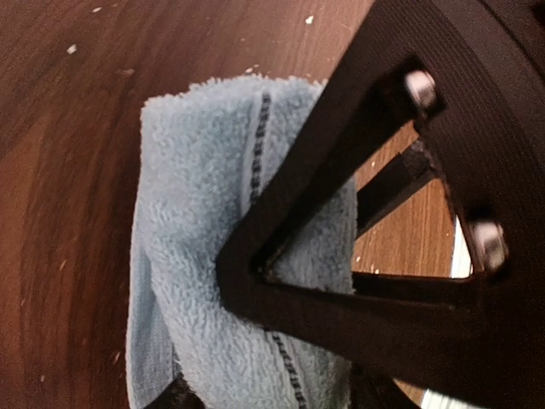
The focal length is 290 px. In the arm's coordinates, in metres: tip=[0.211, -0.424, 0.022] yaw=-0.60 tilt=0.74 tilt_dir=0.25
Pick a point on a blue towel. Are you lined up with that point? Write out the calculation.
Blue towel: at (199, 185)
Spot straight below the gripper: (282, 361)
Offset right in the image ≈ -0.035 m
Offset up in the image ≈ 0.056 m
Image right, in the arm's axes = (cos(yaw), sin(yaw)) = (cos(-0.60), sin(-0.60)) = (0.825, -0.565)
Image up, in the arm's axes = (-sin(yaw), cos(yaw)) = (0.565, 0.825)
Move = offset right · image right + offset up · image up = -0.035 · (0.825, -0.565) + 0.056 · (0.565, 0.825) = (0.003, 0.066) m
Target = tip + move = (0.211, -0.424) + (0.003, 0.066) = (0.214, -0.358) m
Distance to move = √(0.003² + 0.066²) = 0.066 m
Lined up (within 0.02 m)? 0.066 ≥ 0.02, so no
